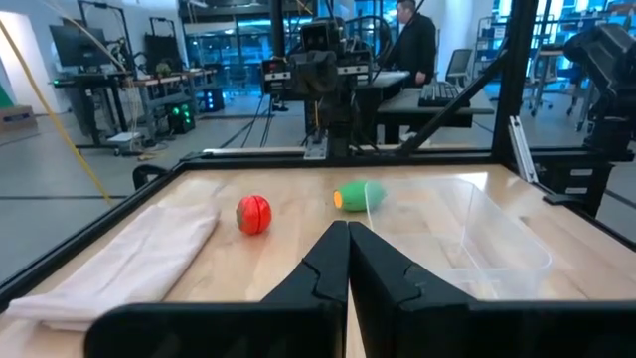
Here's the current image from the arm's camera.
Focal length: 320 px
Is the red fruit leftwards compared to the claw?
yes

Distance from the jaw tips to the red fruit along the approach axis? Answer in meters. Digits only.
0.309

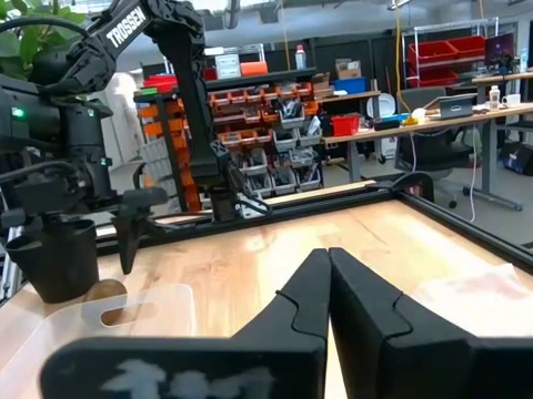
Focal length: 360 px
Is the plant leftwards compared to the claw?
yes

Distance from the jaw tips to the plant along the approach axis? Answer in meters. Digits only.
0.312

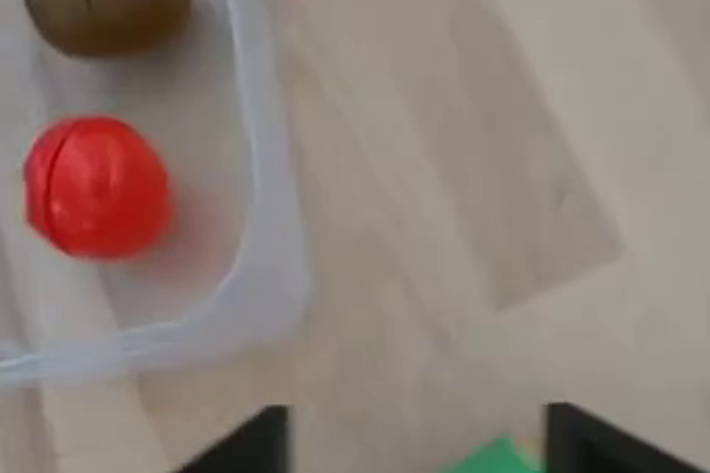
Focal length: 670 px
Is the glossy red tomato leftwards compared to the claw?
yes

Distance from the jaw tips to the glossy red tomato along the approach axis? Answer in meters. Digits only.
0.136

